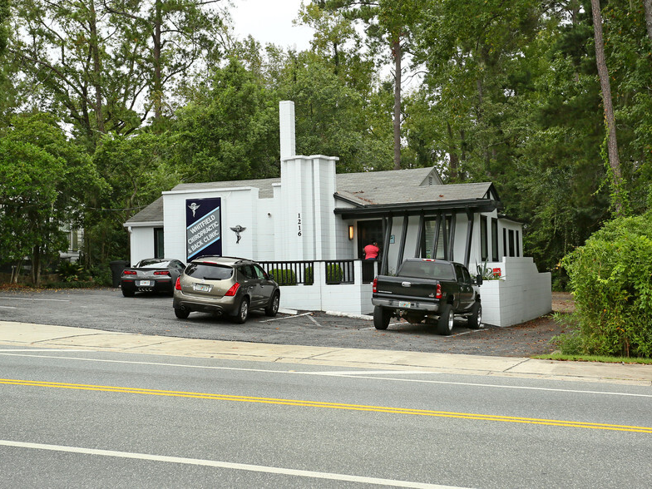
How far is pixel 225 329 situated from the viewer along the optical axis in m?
17.9

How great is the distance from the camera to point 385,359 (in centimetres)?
1355

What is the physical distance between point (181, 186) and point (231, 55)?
1842 cm

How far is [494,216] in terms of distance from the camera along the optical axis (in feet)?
90.0

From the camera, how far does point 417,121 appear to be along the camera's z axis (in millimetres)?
54708

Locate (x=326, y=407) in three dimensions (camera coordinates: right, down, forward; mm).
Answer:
(6, 1974, 8471)

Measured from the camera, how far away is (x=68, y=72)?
152ft

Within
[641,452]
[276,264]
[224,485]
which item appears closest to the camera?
[224,485]

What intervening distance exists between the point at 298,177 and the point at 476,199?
6529 millimetres

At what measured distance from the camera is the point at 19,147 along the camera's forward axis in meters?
30.0

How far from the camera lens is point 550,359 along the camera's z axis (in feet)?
44.8

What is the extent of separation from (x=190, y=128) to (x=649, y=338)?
32.0m

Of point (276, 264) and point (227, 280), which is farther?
point (276, 264)

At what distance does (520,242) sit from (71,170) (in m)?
21.2

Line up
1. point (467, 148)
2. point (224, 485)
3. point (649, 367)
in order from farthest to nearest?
point (467, 148)
point (649, 367)
point (224, 485)

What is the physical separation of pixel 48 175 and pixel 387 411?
83.3 feet

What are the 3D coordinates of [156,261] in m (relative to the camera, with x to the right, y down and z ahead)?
(-6.45, 0.65, 26.77)

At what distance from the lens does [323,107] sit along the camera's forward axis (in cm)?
4355

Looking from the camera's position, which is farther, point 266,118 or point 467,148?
point 467,148

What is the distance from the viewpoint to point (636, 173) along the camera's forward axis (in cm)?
2872

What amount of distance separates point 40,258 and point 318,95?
63.1 feet

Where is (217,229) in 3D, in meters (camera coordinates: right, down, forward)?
(-4.31, -0.58, 27.82)

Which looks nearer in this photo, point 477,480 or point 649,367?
point 477,480
